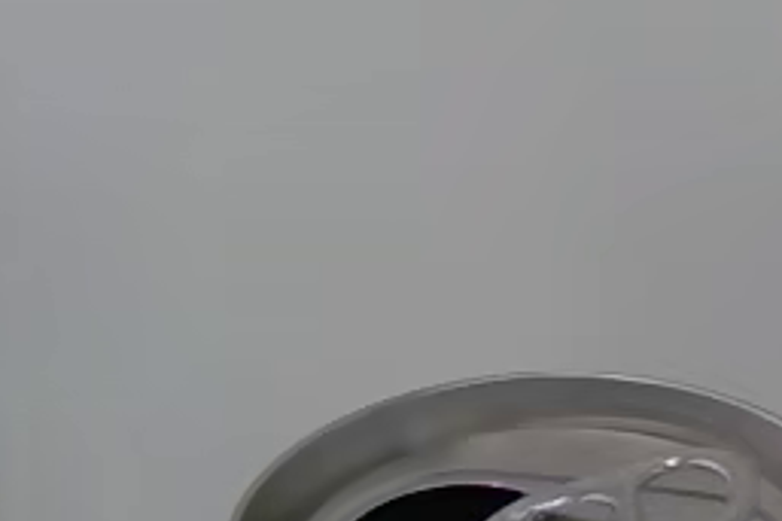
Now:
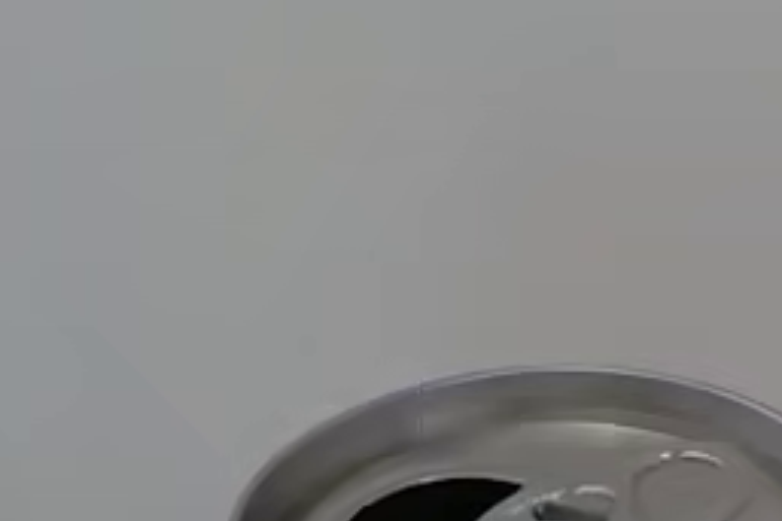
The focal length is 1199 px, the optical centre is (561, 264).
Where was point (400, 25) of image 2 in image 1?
[542, 108]
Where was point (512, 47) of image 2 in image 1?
[601, 114]
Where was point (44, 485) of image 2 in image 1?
[318, 412]
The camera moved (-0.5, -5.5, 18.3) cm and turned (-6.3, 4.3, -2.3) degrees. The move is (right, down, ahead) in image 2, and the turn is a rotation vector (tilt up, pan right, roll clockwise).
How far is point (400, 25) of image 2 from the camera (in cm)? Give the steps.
Match in image 1: (542, 108)
Lens distortion: small
Without the rotation = (542, 108) rotated by (6.3, -4.3, 2.3) degrees = (459, -32)
Disparity in x = 459 - 400 = 59 px
Pixels from centre = 459 - 561 = -102 px
Depth = (focal length * move right - pixels from centre * move ahead) / disparity = (1199 * (-0.5) - (-102) * 18.3) / 59 = (-599.5 - (-1866.6)) / 59 = 1267.1 / 59 = 21.5 cm
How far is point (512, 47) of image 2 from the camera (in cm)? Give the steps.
Match in image 1: (601, 114)
Lens distortion: small
Without the rotation = (601, 114) rotated by (6.3, -4.3, 2.3) degrees = (520, -22)
Disparity in y = -22 - 47 = -69 px
Pixels from centre = -22 - 264 = -286 px
Depth = (focal length * move down - pixels from centre * move ahead) / disparity = (1199 * (-5.5) - (-286) * 18.3) / (-69) = (-6594.5 - (-5233.8)) / (-69) = -1360.7 / (-69) = 19.7 cm
